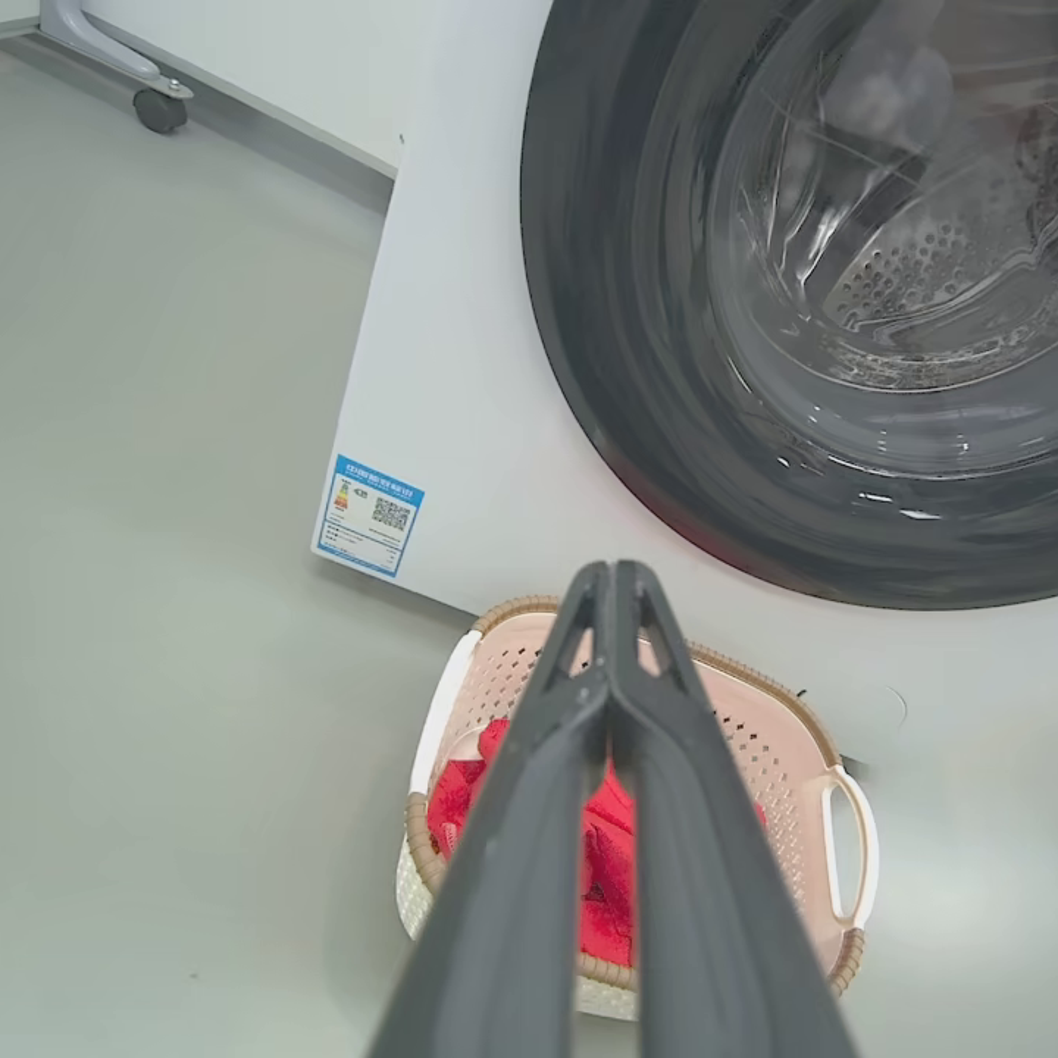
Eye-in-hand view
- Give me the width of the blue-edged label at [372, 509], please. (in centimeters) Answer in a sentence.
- In reality, the blue-edged label at [372, 509] is 7.2 cm wide.
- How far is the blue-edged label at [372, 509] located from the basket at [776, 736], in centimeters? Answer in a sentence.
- The actual distance between the blue-edged label at [372, 509] and the basket at [776, 736] is close to 36.9 cm.
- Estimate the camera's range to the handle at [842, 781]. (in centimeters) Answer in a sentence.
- Relative to the camera, the handle at [842, 781] sits at a depth of 52.6 cm.
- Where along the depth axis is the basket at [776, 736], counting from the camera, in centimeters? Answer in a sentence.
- Measured from the camera, the basket at [776, 736] is 56.7 cm away.
